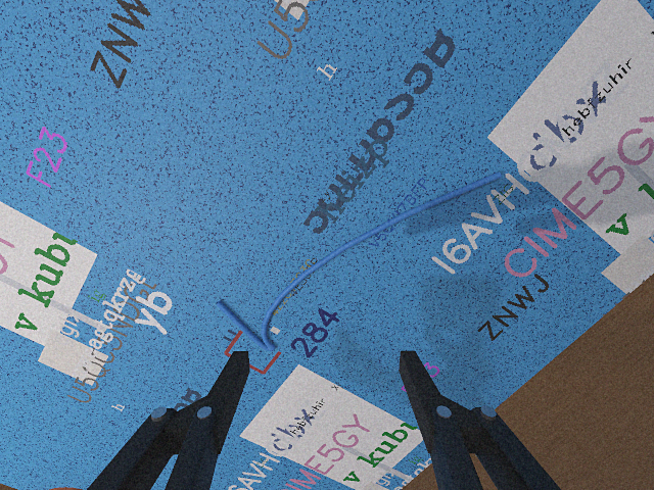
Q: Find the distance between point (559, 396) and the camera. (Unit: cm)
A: 153.2 cm
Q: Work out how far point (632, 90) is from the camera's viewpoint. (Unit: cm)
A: 21.1 cm
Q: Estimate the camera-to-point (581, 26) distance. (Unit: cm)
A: 19.7 cm
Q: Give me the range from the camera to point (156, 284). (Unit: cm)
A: 25.7 cm
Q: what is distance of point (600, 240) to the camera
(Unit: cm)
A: 25.0 cm
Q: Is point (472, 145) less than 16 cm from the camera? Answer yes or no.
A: no
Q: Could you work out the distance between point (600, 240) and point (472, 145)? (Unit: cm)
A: 14.7 cm
